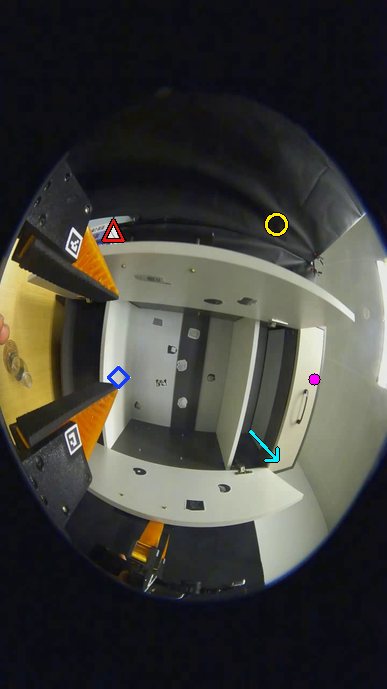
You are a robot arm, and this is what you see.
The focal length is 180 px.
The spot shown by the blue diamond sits 0.496 m from the camera.
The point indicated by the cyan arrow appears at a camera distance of 0.402 m.
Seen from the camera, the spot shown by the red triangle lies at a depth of 0.433 m.
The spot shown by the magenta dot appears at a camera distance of 0.396 m.
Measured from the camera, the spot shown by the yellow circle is 0.500 m away.
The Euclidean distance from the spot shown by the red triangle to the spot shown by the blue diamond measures 0.492 m.
